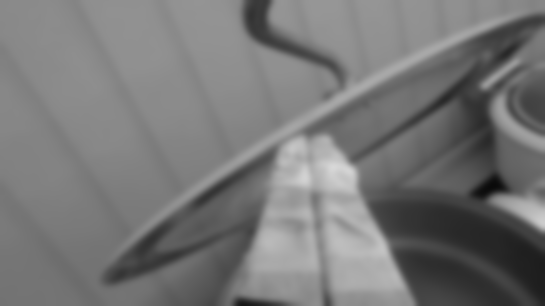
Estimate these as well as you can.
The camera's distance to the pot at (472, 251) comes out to 352 millimetres.
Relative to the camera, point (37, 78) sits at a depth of 302 millimetres.
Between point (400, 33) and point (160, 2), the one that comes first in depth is point (160, 2).
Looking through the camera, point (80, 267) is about 379 millimetres away.
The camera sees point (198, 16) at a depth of 344 millimetres.
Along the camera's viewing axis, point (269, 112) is 418 millimetres out.
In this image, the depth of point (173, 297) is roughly 438 millimetres.
